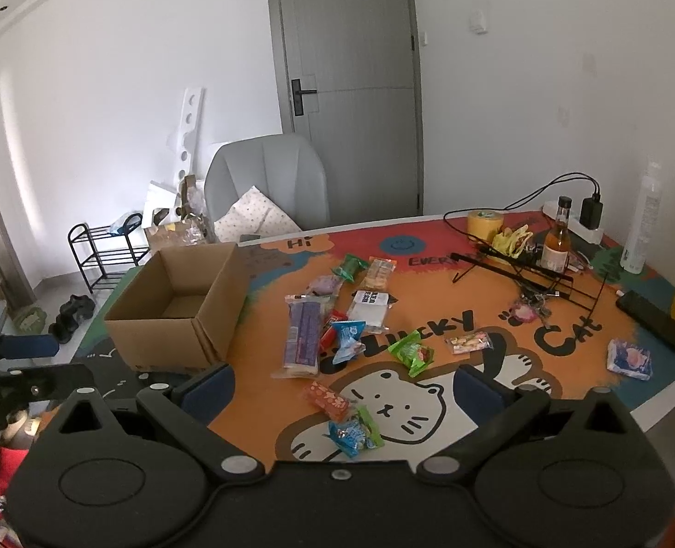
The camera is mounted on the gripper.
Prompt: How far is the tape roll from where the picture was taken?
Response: 66.4 cm

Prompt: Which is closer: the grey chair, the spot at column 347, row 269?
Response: the spot at column 347, row 269

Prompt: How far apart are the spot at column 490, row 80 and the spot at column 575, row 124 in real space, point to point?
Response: 52.6 cm

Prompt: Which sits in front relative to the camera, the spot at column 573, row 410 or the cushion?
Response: the spot at column 573, row 410

